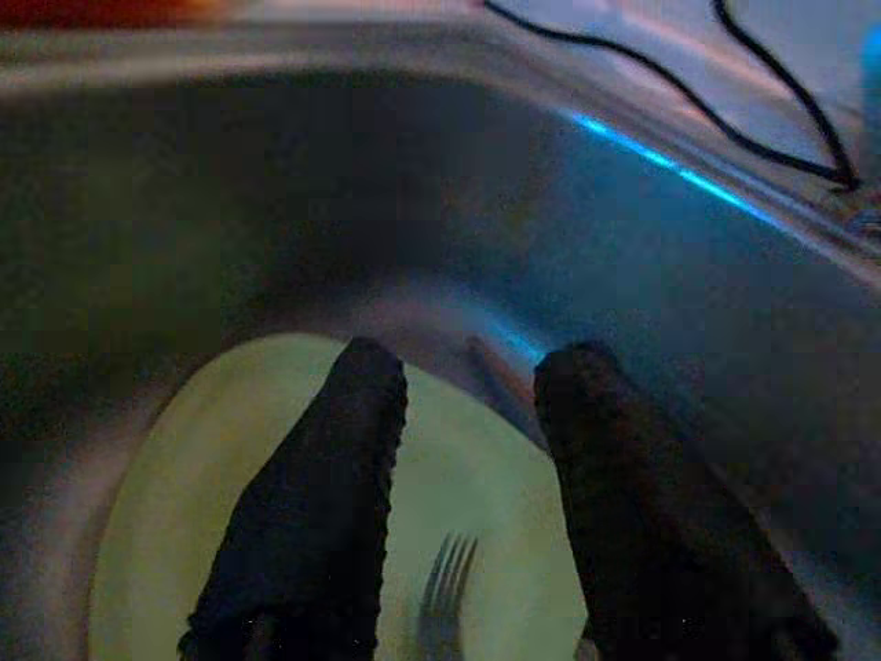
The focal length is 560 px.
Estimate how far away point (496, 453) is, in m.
0.311
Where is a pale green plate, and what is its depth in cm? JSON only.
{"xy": [470, 475], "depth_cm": 29.4}
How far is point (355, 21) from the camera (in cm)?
31.4
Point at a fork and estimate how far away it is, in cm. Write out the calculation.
Position in the image: (438, 636)
Opposite edges: (423, 595), (462, 600)
Size in the image = sqrt((462 - 423)^2 + (600 - 595)^2) = 39 px
Physical size ≈ 1.7 cm
Distance from the camera = focal length * physical size / size in the image = 560 * 1.7 / 39 = 24.4 cm
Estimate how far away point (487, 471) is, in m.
0.300
